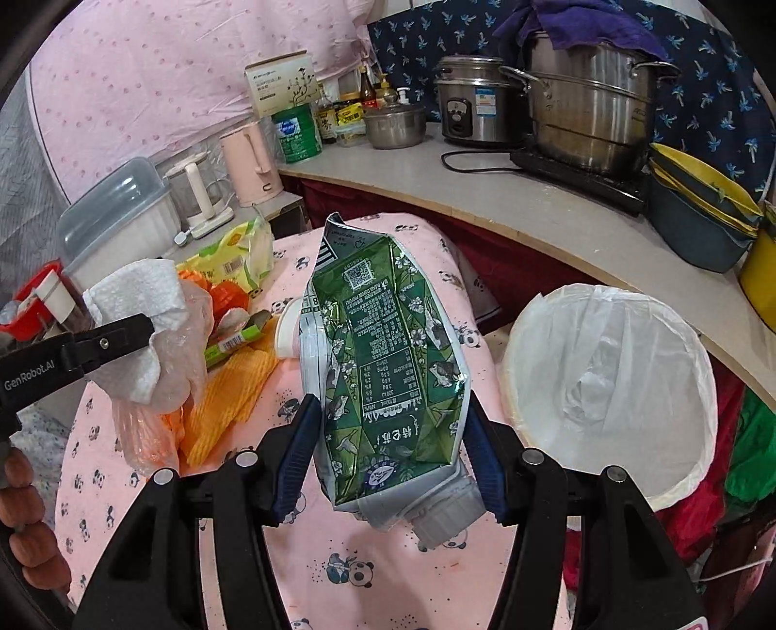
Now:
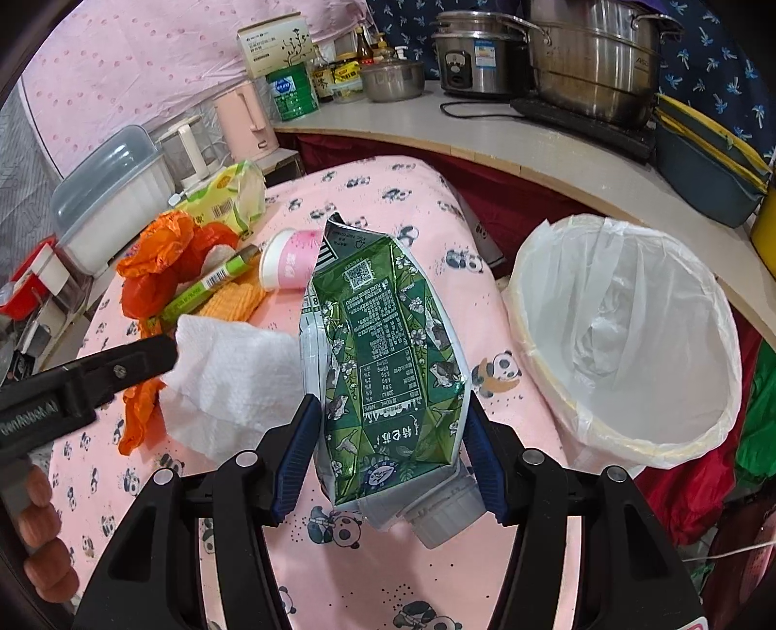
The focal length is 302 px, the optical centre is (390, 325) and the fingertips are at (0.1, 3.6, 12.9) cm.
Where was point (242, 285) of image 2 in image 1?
[257, 351]
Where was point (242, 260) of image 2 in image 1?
[257, 328]
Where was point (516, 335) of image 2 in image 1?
[507, 410]
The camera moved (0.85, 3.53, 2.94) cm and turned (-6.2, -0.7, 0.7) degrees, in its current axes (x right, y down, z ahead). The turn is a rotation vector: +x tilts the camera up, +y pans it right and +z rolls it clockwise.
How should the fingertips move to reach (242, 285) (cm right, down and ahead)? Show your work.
Match in image 1: (257, 351)
Lens distortion: too large to triangulate
Depth by eye ~ 25.8 cm
Right of the camera ~ -13.9 cm
Down from the camera ~ -3.8 cm
From the fingertips = (right, down, depth) - fingertips = (-13.9, -3.8, 25.8) - (0.1, 3.6, 12.9) = (-14.0, -7.4, 12.9) cm
Between the fingers? no
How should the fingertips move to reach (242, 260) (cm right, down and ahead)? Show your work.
Match in image 1: (257, 328)
Lens distortion: too large to triangulate
Depth by eye ~ 25.5 cm
Right of the camera ~ -13.9 cm
Down from the camera ~ -6.1 cm
From the fingertips = (right, down, depth) - fingertips = (-13.9, -6.1, 25.5) - (0.1, 3.6, 12.9) = (-14.0, -9.7, 12.6) cm
Between the fingers? no
